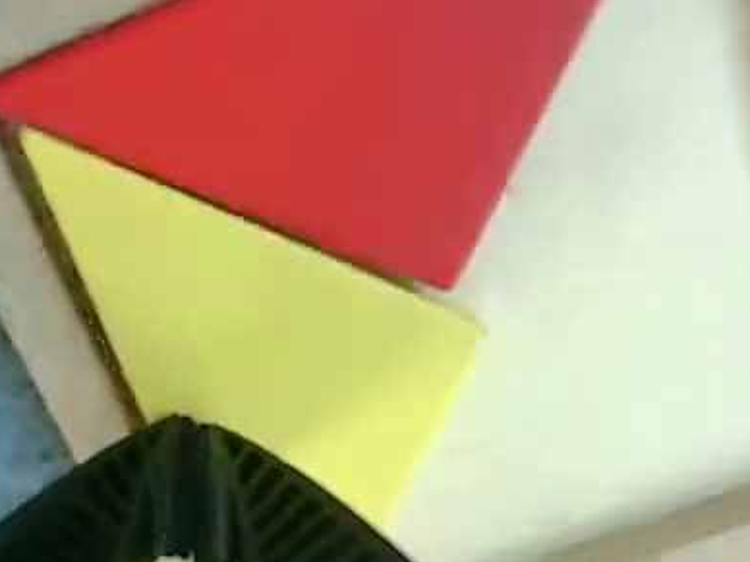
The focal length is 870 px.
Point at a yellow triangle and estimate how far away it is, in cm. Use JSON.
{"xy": [248, 327], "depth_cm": 11.5}
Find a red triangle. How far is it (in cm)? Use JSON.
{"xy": [383, 66], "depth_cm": 10.7}
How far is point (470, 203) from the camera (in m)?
0.11
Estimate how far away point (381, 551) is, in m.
0.10
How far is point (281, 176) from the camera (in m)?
0.11
